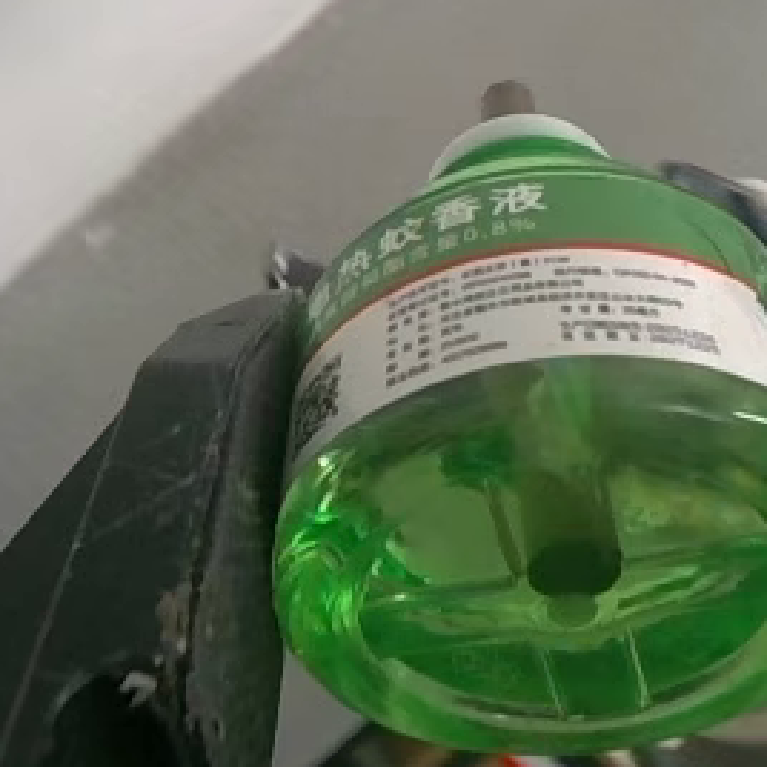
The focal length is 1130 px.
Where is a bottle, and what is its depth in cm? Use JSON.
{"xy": [553, 456], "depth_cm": 7.2}
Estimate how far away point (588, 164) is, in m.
0.089
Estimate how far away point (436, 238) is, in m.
0.083
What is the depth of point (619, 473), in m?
0.073
